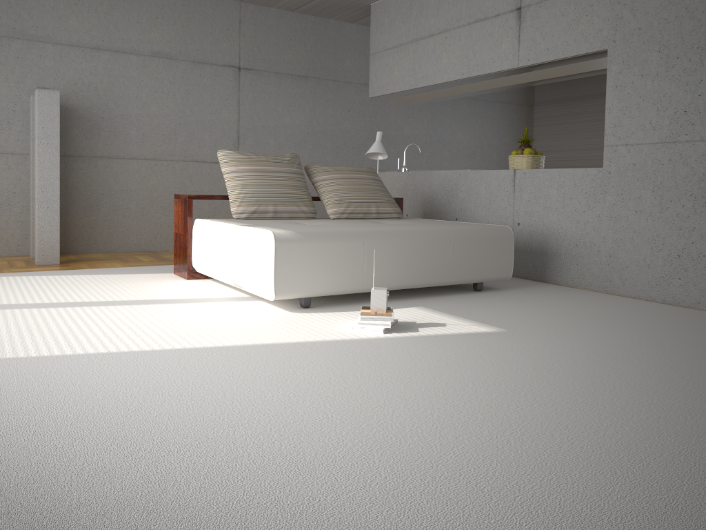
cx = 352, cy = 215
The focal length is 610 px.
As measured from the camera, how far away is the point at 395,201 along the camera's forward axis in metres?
5.83

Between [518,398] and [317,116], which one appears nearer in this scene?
[518,398]

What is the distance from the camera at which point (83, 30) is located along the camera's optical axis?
22.3 feet

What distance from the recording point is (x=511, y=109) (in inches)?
411

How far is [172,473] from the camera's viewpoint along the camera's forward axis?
5.51 feet

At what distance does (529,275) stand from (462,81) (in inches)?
86.4

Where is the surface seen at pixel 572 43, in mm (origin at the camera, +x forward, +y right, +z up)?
(5180, 1866, 1470)

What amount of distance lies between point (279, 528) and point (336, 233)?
8.89 feet

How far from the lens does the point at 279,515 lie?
1.48 meters

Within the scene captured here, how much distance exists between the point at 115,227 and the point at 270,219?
2.81 metres

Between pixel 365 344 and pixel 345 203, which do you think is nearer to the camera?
pixel 365 344

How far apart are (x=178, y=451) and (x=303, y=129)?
22.2 ft

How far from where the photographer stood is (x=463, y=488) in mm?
1629

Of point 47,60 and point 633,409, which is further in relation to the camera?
point 47,60

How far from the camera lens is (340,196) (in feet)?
18.0

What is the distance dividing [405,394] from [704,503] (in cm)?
106

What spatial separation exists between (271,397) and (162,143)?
221 inches

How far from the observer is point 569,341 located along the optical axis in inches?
129

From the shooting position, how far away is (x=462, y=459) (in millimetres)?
1805

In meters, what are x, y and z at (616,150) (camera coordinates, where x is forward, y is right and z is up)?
(4.84, 2.09, 0.52)

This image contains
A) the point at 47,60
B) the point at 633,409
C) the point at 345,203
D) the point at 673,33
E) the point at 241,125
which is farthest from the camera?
the point at 241,125

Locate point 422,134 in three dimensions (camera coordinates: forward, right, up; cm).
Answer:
(943, 107, 126)

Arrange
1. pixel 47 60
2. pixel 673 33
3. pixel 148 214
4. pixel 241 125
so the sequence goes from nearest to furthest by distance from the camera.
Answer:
pixel 673 33
pixel 47 60
pixel 148 214
pixel 241 125
